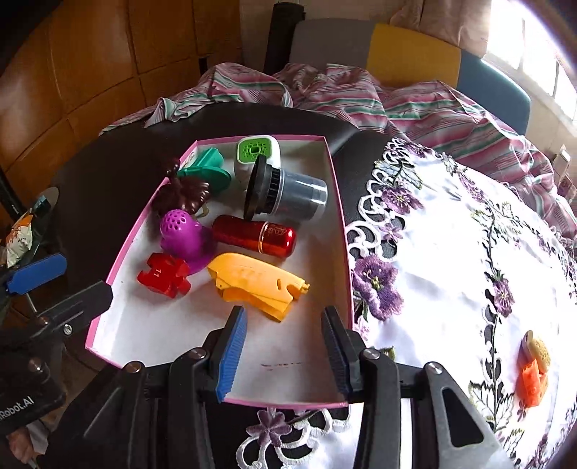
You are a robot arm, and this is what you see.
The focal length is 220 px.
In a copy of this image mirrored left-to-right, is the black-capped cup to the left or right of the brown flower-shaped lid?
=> Left.
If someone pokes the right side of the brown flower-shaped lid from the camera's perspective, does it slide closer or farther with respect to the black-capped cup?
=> Farther.
